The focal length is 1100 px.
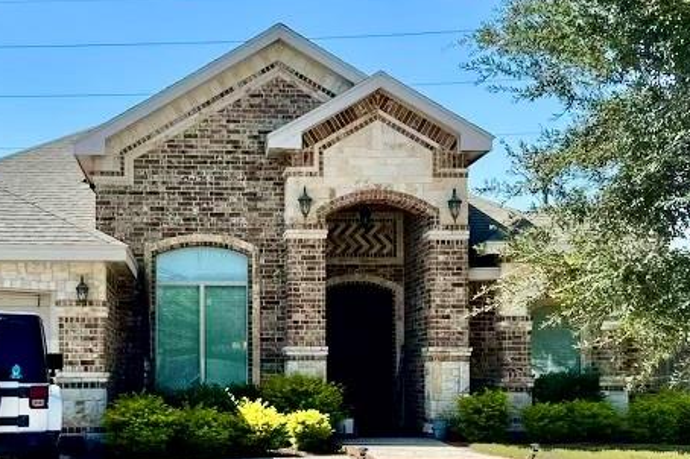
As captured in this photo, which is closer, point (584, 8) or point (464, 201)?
point (584, 8)

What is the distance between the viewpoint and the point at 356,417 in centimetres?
2075

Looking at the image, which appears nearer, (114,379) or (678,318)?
(678,318)

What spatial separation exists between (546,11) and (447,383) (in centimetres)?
878

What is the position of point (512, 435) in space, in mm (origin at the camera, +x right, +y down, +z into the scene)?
(2811, 3486, 18914)

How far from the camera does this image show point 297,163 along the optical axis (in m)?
18.7

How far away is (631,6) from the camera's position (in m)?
10.5

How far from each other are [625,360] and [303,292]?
6.15 m

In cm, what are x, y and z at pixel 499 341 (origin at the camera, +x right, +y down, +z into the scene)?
(269, 198, 1976)

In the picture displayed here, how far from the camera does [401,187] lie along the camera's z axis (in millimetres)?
18930

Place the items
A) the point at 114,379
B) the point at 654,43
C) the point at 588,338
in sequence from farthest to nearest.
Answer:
1. the point at 114,379
2. the point at 588,338
3. the point at 654,43

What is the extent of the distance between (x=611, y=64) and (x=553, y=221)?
1903mm

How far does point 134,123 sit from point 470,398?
739 cm

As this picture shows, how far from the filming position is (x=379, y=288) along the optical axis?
68.2ft

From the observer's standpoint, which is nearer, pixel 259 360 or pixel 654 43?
pixel 654 43

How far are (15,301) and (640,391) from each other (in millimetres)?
11335

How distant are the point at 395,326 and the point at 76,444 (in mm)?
7228

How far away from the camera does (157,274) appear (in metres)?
18.8

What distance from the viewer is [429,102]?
18.9 metres

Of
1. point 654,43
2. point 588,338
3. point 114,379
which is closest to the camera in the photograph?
point 654,43

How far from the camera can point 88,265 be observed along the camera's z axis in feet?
52.2

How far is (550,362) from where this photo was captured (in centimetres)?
2119

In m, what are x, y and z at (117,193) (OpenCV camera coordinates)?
(-3.96, -0.63, 18.91)
